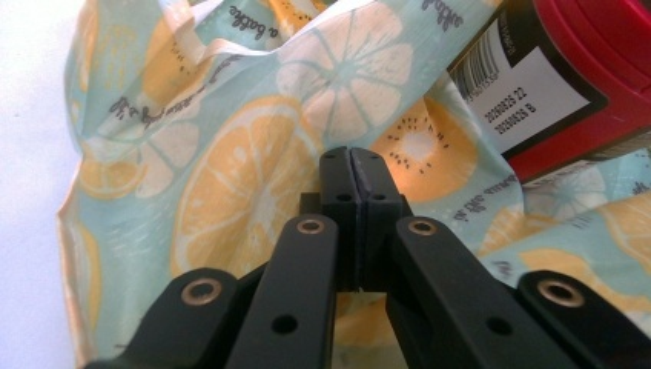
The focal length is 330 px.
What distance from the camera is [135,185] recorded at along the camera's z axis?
0.298 ft

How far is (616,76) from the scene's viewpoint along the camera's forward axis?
0.07 metres

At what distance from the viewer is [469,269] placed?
0.202 feet

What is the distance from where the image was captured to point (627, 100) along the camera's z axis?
0.252ft

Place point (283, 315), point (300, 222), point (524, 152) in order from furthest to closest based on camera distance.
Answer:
1. point (524, 152)
2. point (300, 222)
3. point (283, 315)

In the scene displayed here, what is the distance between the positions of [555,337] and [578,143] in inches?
2.53

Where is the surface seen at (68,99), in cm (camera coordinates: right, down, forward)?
(-8.7, -2.9, 11.1)

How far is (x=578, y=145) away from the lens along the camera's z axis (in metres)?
0.09

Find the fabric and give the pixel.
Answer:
(231, 191)

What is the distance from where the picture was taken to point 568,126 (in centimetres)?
9.0

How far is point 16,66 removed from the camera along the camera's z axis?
0.11 meters

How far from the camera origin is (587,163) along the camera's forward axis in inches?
4.02

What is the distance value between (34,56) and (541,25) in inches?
6.27

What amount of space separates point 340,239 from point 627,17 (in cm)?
7.7

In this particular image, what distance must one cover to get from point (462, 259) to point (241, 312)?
4.3 centimetres

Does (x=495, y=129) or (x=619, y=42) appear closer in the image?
(x=619, y=42)

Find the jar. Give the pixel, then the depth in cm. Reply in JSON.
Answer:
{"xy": [568, 76], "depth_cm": 8.1}

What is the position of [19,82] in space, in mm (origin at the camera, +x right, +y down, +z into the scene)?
(-104, -35, 112)

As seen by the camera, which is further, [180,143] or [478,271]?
[180,143]
